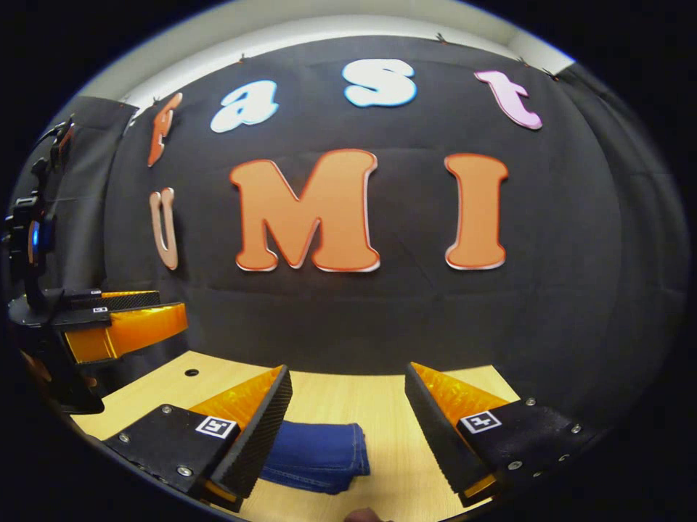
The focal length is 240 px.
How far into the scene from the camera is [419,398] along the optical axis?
10.3cm

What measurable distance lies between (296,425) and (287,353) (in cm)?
27.0

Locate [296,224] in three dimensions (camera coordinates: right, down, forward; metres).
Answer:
(-0.120, -0.097, 0.525)

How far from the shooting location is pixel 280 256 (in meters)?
0.546

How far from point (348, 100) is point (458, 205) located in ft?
1.324

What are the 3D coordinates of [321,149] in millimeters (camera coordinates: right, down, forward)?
(-60, -297, 487)

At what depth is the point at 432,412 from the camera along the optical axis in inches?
3.19

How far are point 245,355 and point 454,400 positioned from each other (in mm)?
716

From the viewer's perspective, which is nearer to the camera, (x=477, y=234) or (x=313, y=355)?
(x=477, y=234)

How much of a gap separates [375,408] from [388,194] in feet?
1.827

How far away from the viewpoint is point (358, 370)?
591 mm

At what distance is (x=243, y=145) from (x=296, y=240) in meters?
0.340

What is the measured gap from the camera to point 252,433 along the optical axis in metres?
0.062

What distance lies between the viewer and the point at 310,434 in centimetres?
33.3

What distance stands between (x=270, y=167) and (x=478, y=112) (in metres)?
0.578

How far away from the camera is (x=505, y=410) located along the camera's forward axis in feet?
0.197

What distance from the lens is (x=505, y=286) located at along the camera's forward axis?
498mm

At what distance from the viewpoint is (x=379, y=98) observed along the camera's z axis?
1.460ft

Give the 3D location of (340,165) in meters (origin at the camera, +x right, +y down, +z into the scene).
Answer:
(-0.017, -0.247, 0.489)

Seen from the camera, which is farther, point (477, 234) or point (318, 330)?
point (318, 330)

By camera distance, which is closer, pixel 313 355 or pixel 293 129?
pixel 293 129
